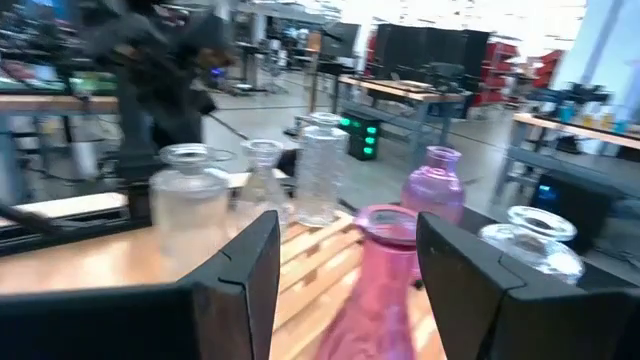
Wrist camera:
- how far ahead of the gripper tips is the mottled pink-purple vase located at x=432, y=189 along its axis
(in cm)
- Still 20.4 cm.
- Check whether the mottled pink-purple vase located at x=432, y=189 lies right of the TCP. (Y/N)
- Y
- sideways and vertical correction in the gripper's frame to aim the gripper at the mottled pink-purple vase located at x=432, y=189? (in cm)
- It's 10.2 cm right and 6.6 cm down in the gripper's frame.
